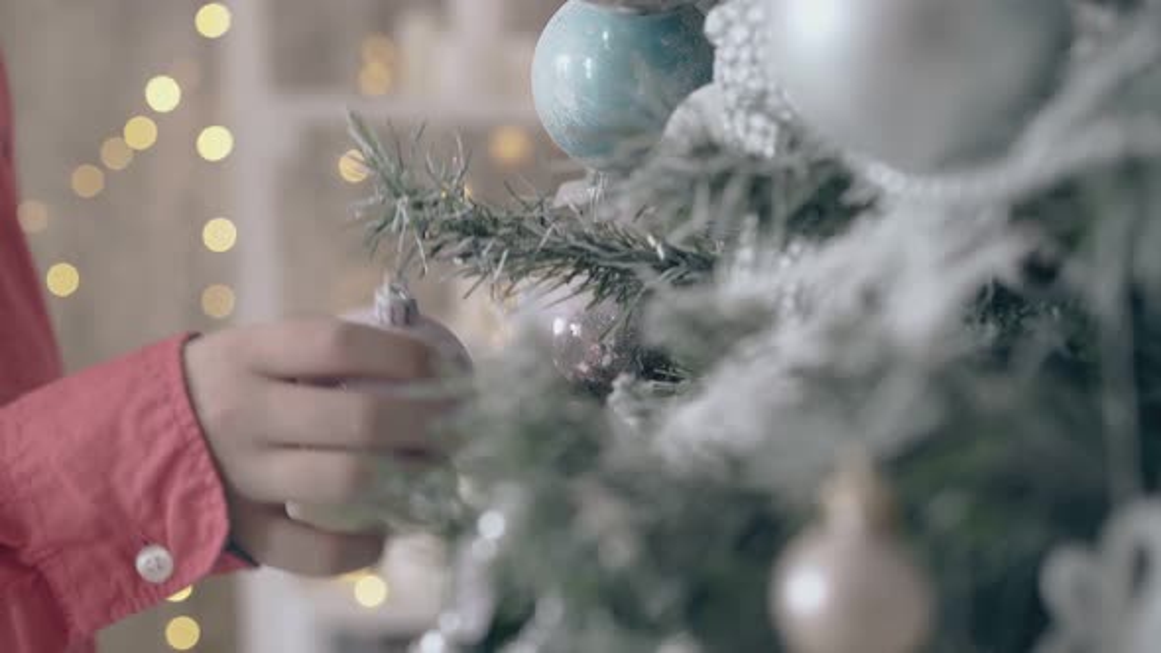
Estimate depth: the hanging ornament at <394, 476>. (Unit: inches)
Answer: 25.4 inches.
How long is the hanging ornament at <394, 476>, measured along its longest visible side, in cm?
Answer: 7.3 centimeters.
